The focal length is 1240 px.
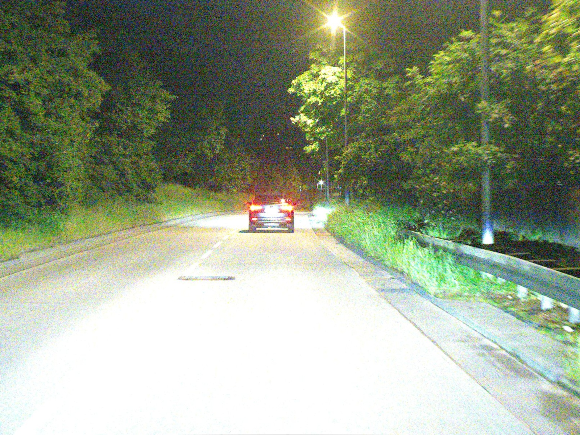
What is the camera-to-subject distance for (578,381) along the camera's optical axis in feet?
31.8

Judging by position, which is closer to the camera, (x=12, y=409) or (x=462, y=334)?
(x=12, y=409)

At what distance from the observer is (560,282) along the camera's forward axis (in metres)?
12.6

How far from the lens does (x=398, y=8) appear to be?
2110 inches

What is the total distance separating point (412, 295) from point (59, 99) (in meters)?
16.5

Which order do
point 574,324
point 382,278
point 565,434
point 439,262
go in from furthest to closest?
point 382,278, point 439,262, point 574,324, point 565,434

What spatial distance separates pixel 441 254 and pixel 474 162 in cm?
155

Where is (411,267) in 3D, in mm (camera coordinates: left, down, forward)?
(-2163, 883, 22067)

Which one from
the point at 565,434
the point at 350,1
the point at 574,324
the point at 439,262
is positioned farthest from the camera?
the point at 350,1

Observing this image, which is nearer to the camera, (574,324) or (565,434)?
(565,434)

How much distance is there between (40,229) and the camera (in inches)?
1141

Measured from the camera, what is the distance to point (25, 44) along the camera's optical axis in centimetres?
3061

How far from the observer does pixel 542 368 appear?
10553 mm

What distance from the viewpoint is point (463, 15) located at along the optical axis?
2836 cm

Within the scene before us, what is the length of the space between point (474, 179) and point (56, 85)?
45.7 feet

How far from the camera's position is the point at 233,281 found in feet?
67.4

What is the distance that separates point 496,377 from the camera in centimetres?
1030

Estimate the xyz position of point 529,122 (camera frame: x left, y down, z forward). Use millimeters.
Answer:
(-3320, -1305, 17246)

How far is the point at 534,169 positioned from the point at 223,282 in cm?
569

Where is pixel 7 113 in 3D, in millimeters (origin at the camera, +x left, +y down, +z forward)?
(6817, -2496, 29946)

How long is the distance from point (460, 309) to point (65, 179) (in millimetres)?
17815

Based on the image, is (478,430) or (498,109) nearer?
(478,430)

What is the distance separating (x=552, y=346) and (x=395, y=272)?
434 inches
